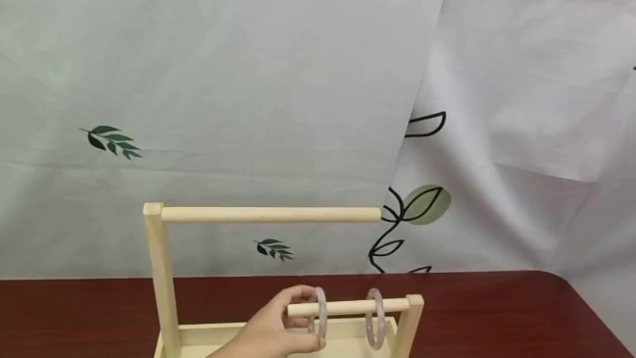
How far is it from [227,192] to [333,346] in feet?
0.869

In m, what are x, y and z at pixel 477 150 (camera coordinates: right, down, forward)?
(0.228, -0.046, 0.640)

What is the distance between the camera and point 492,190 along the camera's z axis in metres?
0.674

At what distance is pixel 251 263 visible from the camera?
68.8cm

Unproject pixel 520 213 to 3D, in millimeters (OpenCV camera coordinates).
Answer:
(311, 58, 686)

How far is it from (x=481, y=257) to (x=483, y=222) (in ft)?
0.250

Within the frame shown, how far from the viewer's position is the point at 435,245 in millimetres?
714

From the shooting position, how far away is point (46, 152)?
534 mm

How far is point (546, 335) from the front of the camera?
639mm

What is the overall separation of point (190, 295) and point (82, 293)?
0.532 ft

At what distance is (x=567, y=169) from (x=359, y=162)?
11.17 inches

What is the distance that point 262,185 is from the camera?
1.991ft

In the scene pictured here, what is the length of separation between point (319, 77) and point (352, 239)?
0.292 meters

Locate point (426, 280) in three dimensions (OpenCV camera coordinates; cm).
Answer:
(18.1, 18.8, 74.6)

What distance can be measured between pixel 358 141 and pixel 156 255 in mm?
286

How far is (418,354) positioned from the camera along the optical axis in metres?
0.596

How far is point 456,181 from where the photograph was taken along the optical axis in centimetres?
66.7

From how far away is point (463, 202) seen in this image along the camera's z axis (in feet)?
2.238
